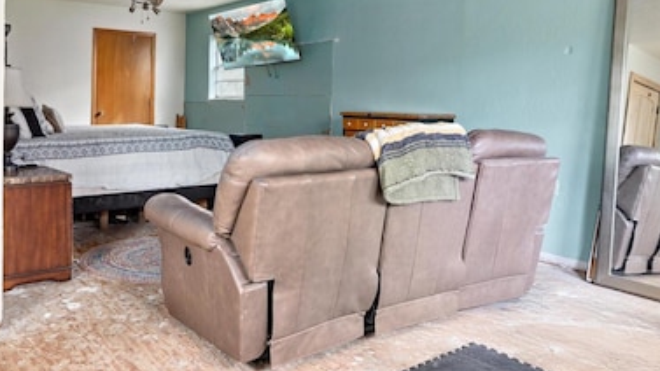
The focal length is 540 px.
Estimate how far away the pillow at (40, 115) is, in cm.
493.4
